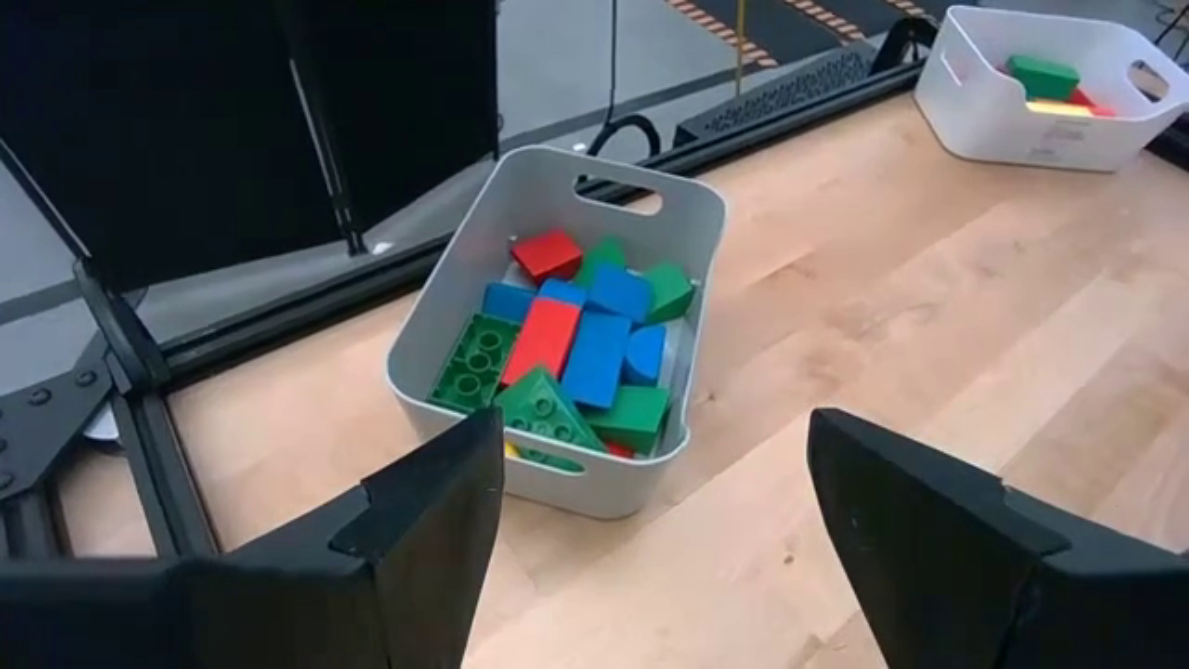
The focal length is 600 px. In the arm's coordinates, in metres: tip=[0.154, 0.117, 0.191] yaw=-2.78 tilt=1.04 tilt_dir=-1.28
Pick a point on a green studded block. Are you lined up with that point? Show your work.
Green studded block: at (469, 380)
Going straight down, the gripper lands: below the image
Offset right in the image ≈ -0.061 m
Offset up in the image ≈ 0.141 m
Image right, in the arm's axes = (cos(yaw), sin(yaw)) = (cos(-2.78), sin(-2.78)) = (-0.935, -0.354)
Image up, in the arm's axes = (-sin(yaw), cos(yaw)) = (0.354, -0.935)
Move = offset right × image right + offset up × image up = -0.061 × (-0.935, -0.354) + 0.141 × (0.354, -0.935) = (0.107, -0.110) m
Goal = tip + move = (0.154, 0.117) + (0.107, -0.110) = (0.261, 0.007) m
Length of the move = √(0.107² + (-0.110)²) = 0.153 m
Lined up (within 0.02 m)? 0.153 ≥ 0.02, so no
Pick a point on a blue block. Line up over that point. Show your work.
Blue block: at (604, 327)
Going straight down, the gripper lands: below the image
Offset right in the image ≈ 0.013 m
Offset up in the image ≈ 0.176 m
Image right, in the arm's axes = (cos(yaw), sin(yaw)) = (cos(-2.78), sin(-2.78)) = (-0.935, -0.354)
Image up, in the arm's axes = (-sin(yaw), cos(yaw)) = (0.354, -0.935)
Move = offset right × image right + offset up × image up = 0.013 × (-0.935, -0.354) + 0.176 × (0.354, -0.935) = (0.050, -0.169) m
Goal = tip + move = (0.154, 0.117) + (0.050, -0.169) = (0.204, -0.052) m
Length of the move = √(0.050² + (-0.169)²) = 0.176 m
Already lined up (within 0.02 m)? 0.176 ≥ 0.02, so no
